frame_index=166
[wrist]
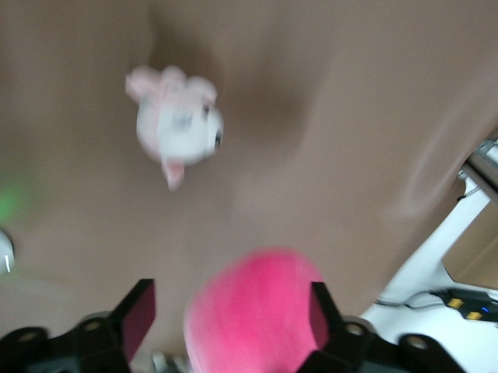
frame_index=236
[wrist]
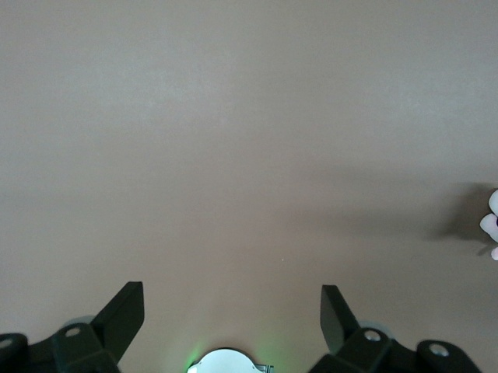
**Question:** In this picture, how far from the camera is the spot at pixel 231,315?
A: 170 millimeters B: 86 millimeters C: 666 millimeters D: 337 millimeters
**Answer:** C

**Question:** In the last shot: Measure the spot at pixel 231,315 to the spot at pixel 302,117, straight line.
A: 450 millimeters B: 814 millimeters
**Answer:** A

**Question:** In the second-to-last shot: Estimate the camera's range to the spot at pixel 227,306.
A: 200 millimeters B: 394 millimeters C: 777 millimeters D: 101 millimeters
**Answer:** A

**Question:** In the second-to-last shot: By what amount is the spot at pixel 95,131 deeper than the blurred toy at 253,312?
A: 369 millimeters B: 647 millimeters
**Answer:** A

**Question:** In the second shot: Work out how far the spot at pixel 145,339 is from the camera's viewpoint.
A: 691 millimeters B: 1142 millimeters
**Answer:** A

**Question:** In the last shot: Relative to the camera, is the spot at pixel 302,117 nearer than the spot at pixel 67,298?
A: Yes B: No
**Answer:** A

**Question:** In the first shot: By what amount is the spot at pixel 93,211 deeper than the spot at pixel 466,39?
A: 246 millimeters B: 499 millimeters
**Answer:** A

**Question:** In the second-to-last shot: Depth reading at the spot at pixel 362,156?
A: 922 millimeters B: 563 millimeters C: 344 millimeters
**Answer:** B

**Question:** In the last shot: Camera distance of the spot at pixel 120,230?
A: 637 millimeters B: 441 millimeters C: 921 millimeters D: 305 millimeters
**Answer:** A

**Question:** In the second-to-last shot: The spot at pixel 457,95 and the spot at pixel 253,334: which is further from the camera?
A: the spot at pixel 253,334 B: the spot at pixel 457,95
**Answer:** B

